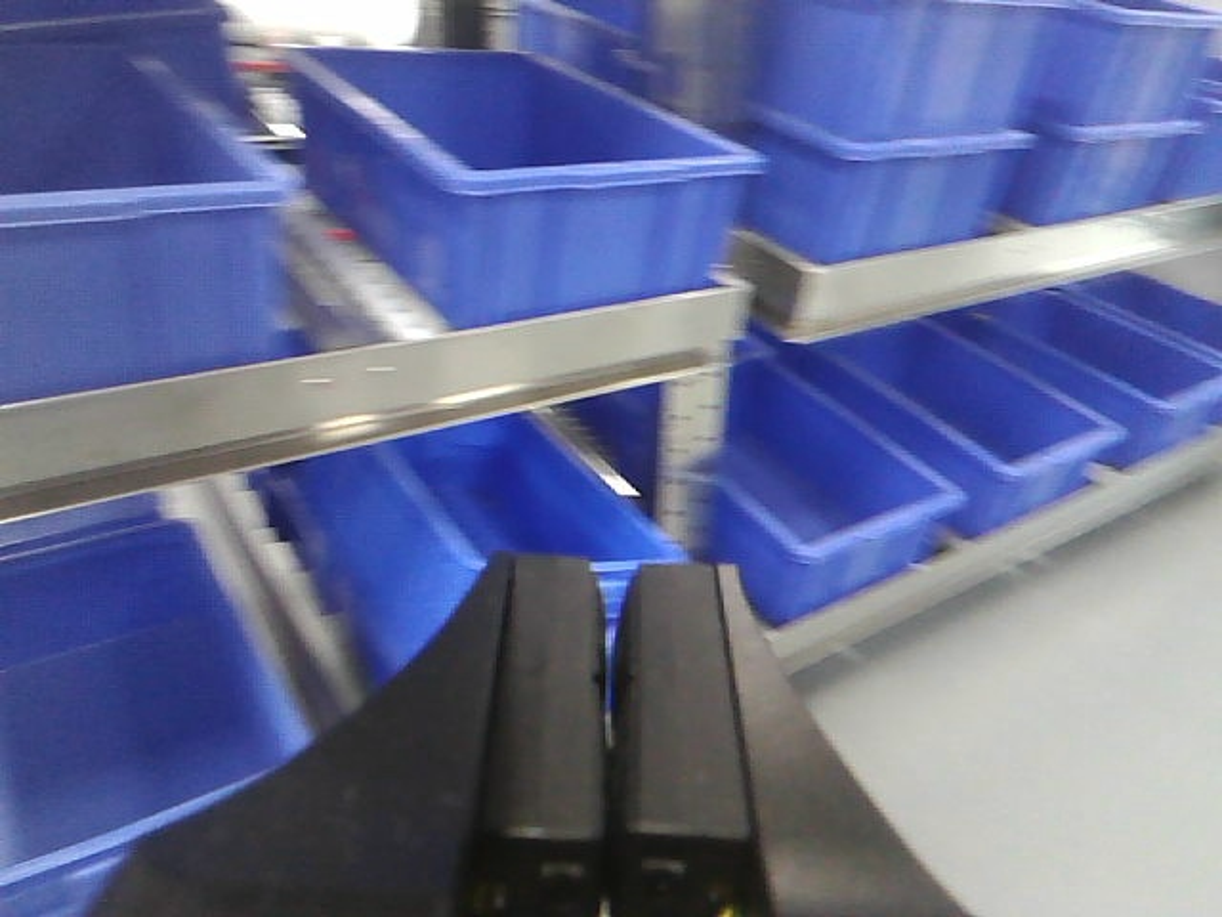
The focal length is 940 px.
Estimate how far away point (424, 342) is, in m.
0.83
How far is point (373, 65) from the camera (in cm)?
133.3
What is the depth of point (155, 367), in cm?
72.1
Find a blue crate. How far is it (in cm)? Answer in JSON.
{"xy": [510, 182], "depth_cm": 81.4}
